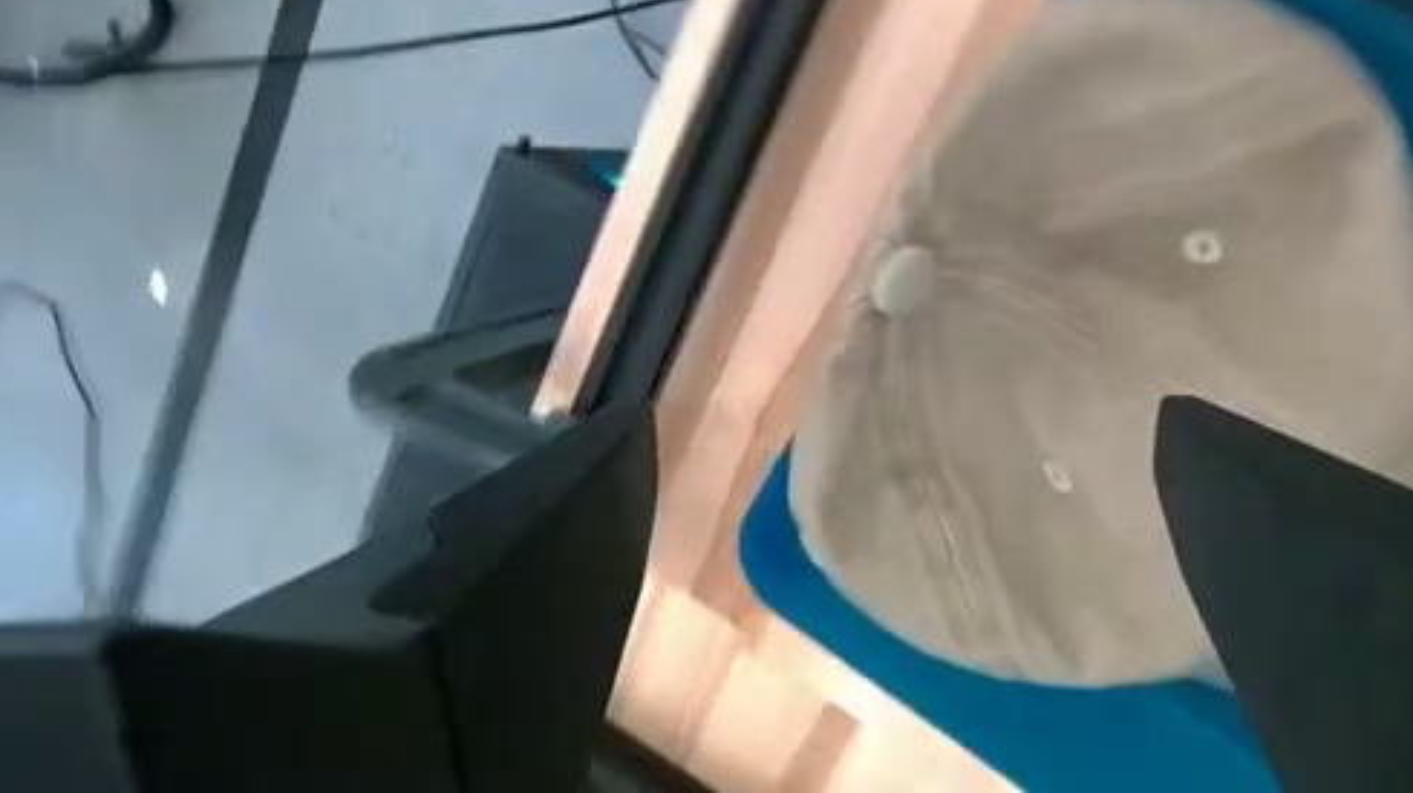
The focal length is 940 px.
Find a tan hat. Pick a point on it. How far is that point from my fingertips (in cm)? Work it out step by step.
Where the fingertips would meet: at (916, 445), depth ≈ 11.0 cm
Tan hat: at (1146, 246), depth ≈ 20.1 cm
Forward = object depth - fingertip depth = 20.1 - 11.0 = 9.1 cm
Right of the fingertips ≈ 5.8 cm
Down from the fingertips ≈ -2.7 cm
Total distance = sqrt(forward^2 + right^2 + down^2) = sqrt(9.1^2 + 5.8^2 + (-2.7)^2) = 11.1 cm
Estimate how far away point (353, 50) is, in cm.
133.6
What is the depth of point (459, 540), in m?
0.070
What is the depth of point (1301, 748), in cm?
8.1
